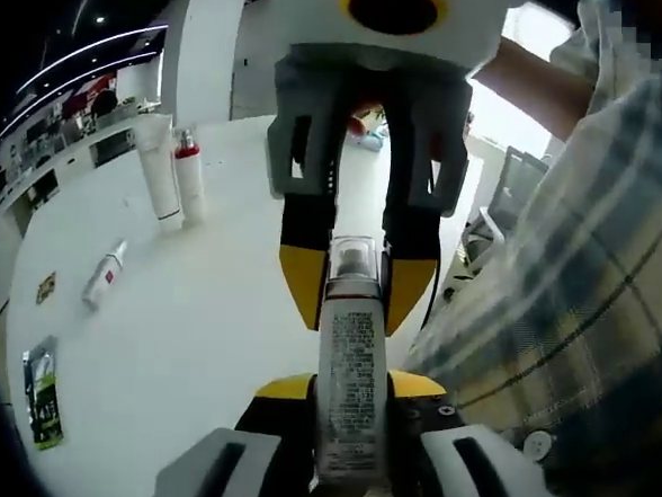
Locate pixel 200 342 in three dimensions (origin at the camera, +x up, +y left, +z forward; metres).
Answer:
(-0.093, 0.136, 0.206)

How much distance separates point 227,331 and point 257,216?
214 mm

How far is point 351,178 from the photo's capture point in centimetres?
56.3

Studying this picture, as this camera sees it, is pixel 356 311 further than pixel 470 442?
Yes

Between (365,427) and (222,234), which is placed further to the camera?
(222,234)

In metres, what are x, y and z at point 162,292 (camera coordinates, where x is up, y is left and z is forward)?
(-0.050, 0.212, 0.240)

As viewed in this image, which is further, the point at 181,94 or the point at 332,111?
the point at 181,94

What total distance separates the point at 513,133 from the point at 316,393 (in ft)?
7.633

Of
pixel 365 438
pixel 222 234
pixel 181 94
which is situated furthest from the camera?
pixel 181 94

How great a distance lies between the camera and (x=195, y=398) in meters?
0.159

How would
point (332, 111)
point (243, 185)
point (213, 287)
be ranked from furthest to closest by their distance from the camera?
point (243, 185) → point (213, 287) → point (332, 111)

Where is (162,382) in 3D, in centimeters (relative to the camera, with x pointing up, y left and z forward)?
(-12.5, 16.7, 16.0)

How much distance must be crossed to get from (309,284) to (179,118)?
278.4 cm

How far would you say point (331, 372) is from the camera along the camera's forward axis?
0.081 meters

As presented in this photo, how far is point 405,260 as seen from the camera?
0.097m

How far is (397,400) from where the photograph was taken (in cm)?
7.3

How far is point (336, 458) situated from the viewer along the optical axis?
5.8 cm

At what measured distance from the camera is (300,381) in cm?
9.1

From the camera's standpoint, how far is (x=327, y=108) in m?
0.085

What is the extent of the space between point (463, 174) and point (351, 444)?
116 millimetres

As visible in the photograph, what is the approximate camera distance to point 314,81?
80mm

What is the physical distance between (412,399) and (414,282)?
0.050 metres

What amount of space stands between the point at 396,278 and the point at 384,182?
0.529 metres
